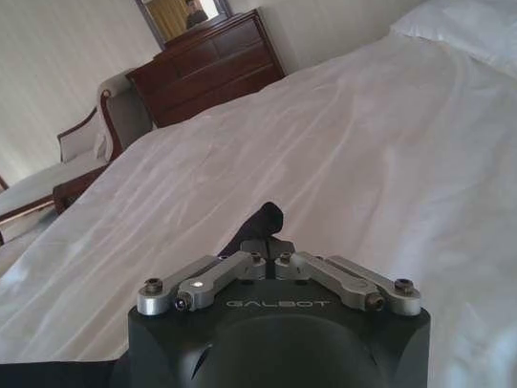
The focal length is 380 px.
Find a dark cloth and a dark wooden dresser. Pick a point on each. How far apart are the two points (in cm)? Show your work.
Dark cloth: pixel (199, 15), depth ≈ 322.6 cm
Dark wooden dresser: pixel (223, 62), depth ≈ 291.9 cm
Difference across the image ≈ 54.0 cm
Depth difference = 322.6 − 291.9 = 30.7 cm
Distance = √(difference across the image² + depth difference²) = √(54.0² + 30.7²) = 62.1 cm
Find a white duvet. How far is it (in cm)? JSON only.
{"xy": [405, 156], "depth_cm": 54.7}
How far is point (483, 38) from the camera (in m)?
0.773
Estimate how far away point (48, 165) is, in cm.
396.4
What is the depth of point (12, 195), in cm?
339.7
